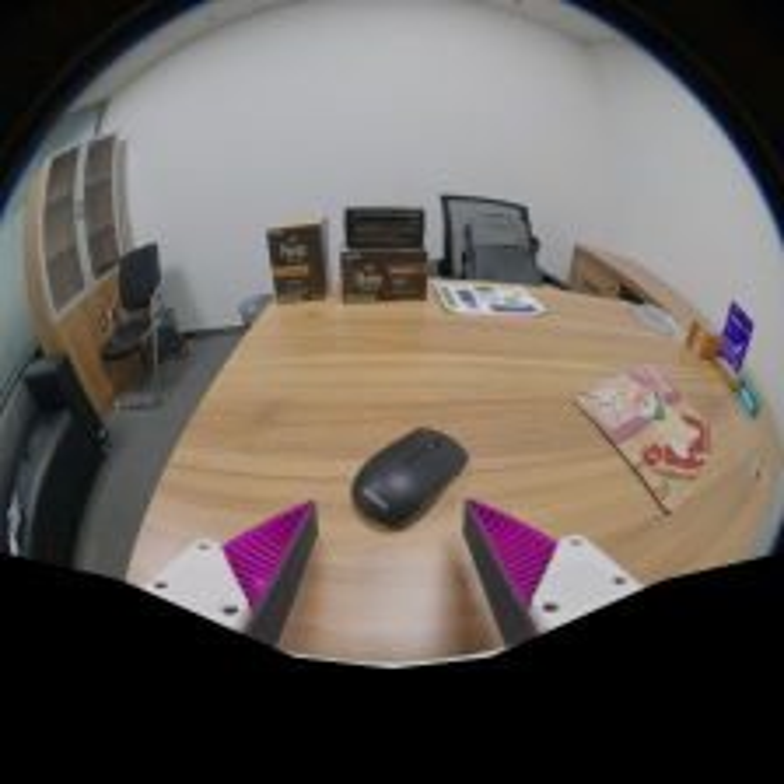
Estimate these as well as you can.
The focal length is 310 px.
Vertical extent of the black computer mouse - 0.03 m
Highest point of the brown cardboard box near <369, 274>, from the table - 0.09 m
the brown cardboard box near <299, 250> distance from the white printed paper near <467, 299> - 0.31 m
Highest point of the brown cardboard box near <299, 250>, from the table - 0.14 m
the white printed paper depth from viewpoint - 0.54 m
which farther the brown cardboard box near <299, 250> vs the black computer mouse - the brown cardboard box
